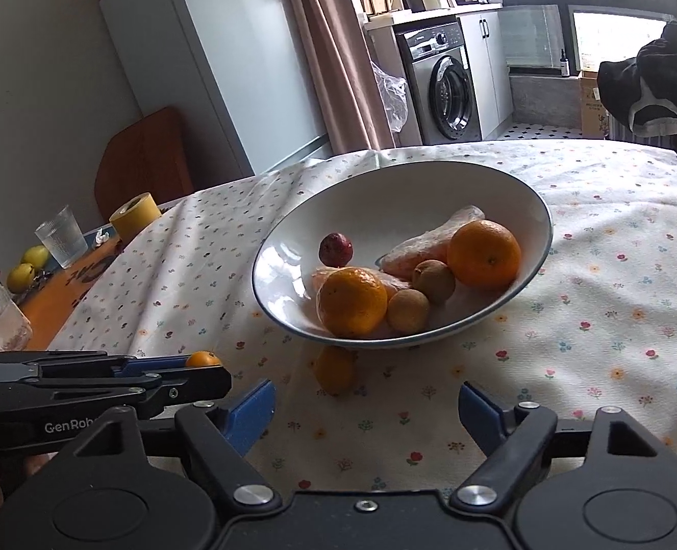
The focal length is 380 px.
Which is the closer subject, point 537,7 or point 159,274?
point 159,274

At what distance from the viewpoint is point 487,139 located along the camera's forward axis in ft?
7.040

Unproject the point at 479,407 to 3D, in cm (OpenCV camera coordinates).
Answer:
(4.4, 4.1, 10.8)

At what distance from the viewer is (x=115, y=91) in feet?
3.662

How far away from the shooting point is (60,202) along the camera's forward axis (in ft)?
3.533

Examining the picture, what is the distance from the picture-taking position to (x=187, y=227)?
0.471 m

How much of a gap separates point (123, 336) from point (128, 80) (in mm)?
1251

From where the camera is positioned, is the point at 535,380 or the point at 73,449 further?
the point at 535,380

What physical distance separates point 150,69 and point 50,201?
1.869 ft

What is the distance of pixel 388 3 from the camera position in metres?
1.411

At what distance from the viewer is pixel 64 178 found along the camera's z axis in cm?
107.0

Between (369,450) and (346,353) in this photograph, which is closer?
(369,450)

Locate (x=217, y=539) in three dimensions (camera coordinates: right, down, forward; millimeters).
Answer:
(-19, 39, 45)

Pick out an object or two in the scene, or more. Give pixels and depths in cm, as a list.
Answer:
- bowl (406, 187): 32.4 cm
- yellow tape roll (135, 211): 52.3 cm

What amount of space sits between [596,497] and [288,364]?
21.0 centimetres

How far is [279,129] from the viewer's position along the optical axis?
1.082 metres

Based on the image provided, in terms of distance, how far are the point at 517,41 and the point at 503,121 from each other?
655mm

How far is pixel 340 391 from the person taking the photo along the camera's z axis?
202 mm
